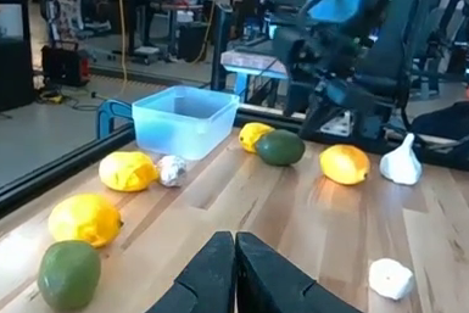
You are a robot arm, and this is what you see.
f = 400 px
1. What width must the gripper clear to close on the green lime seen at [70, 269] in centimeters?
4.4 cm
